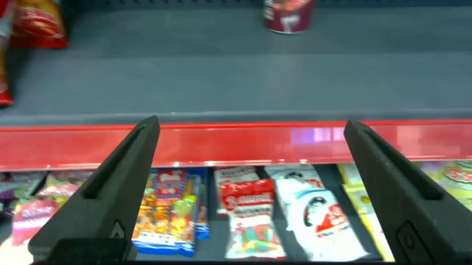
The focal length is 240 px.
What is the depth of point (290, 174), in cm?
58.0
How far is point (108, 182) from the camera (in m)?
0.09
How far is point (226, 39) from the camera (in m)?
0.31
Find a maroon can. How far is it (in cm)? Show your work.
Pixel: (290, 15)
Opposite edges: (263, 16), (310, 16)
Size in the image = 310 - 263 = 47 px
Real size ~ 6.2 cm
Depth = focal length * real size / size in the image = 240 * 6.2 / 47 = 31.7 cm
